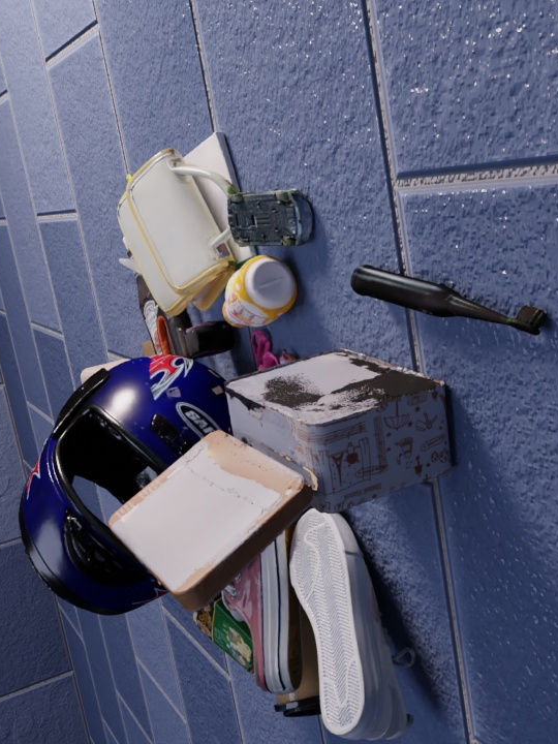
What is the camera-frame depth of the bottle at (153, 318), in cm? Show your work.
Edges: (138, 272), (162, 354)
Physical span parallel to the image plane ~ 11.5 cm
Apparent span = sqrt((162 - 138)**2 + (354 - 272)**2) = 85 px
Focal length ~ 950 px
Depth = focal length * physical span / apparent span = 950 * 11.5 / 85 = 128.5 cm
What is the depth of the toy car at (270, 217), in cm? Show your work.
Edges: (228, 222), (314, 216)
Physical span parallel to the image plane ~ 8.4 cm
Apparent span = sqrt((314 - 228)**2 + (222 - 216)**2) = 86 px
Depth = focal length * physical span / apparent span = 950 * 8.4 / 86 = 92.8 cm
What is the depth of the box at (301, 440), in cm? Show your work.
Edges: (125, 546), (432, 378)
Physical span parallel to the image plane ~ 28.9 cm
Apparent span = sqrt((432 - 125)**2 + (546 - 378)**2) = 350 px
Depth = focal length * physical span / apparent span = 950 * 28.9 / 350 = 78.4 cm
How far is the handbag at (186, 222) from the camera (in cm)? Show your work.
Edges: (174, 149), (174, 315)
Physical span parallel to the image plane ~ 18.3 cm
Apparent span = 315 - 149 = 166 px
Depth = focal length * physical span / apparent span = 950 * 18.3 / 166 = 104.7 cm
